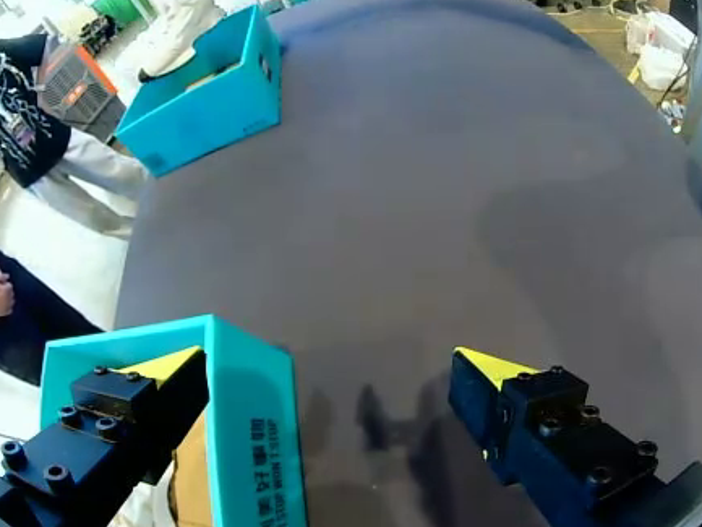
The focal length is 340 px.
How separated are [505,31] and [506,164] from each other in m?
0.379

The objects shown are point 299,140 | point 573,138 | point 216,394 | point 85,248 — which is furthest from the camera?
point 85,248

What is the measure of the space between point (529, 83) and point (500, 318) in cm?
39.3

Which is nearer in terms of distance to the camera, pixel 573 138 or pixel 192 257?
pixel 573 138

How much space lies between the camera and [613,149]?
1.173 ft

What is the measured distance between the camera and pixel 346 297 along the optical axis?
389 mm

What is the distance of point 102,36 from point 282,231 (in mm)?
6709

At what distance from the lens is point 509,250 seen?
13.97 inches

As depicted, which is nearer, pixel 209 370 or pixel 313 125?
pixel 209 370

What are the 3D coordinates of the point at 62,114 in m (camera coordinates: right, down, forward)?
(-2.504, -1.215, 1.971)

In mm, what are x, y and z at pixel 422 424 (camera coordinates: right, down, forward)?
(70, 158, 305)

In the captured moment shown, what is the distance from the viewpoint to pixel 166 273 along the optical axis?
0.490 m

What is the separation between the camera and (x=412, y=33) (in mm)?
603

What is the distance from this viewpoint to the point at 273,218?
0.474 metres

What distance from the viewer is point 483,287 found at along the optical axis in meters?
0.347

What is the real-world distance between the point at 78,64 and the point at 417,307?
11.375 ft

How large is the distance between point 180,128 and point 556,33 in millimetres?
775

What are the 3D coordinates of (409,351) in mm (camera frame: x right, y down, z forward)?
(60, 90, 342)

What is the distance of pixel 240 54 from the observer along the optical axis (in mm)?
745

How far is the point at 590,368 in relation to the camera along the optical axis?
0.272 metres

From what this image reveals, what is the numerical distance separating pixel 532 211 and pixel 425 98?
26.2cm

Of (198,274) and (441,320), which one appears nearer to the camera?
(441,320)

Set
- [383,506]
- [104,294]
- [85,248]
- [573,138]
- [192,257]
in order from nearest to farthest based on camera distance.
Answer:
[383,506]
[573,138]
[192,257]
[104,294]
[85,248]
